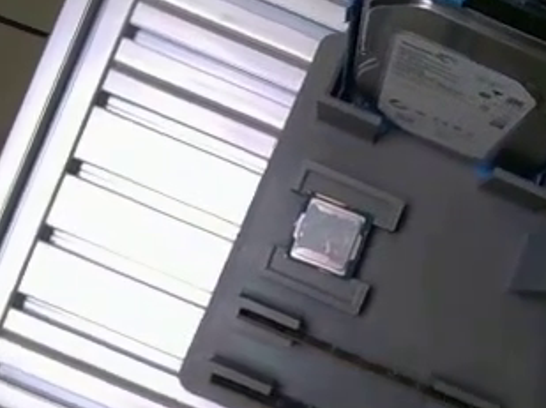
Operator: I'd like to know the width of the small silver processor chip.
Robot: The real width of the small silver processor chip is roughly 35 millimeters.
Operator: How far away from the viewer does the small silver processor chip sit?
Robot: Seen from the camera, the small silver processor chip lies at a depth of 358 millimeters.
